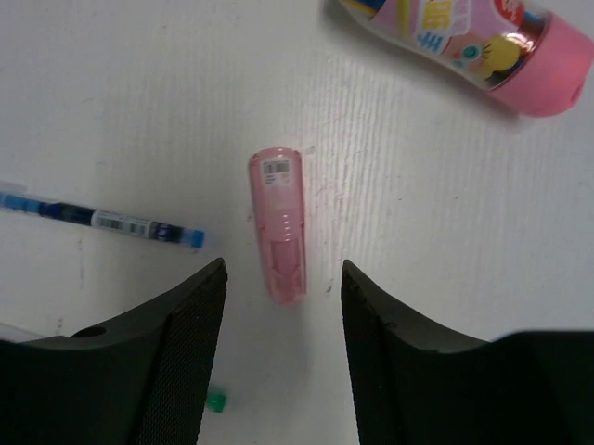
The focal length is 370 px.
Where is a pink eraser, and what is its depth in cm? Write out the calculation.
Location: (278, 225)
Endpoints: (274, 147), (282, 302)
Size in pixels = √((282 − 274)² + (302 − 147)²) = 155 px
Real size ≈ 8.4 cm
Distance = focal length × real size ÷ size in pixels = 370 × 8.4 ÷ 155 = 20.1 cm
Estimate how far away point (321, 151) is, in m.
0.202
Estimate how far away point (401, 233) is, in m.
0.210
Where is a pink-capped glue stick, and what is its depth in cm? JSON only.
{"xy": [473, 42], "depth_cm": 16.8}
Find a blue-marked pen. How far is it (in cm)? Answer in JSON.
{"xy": [102, 218], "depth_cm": 19.0}
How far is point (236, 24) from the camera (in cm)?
19.2
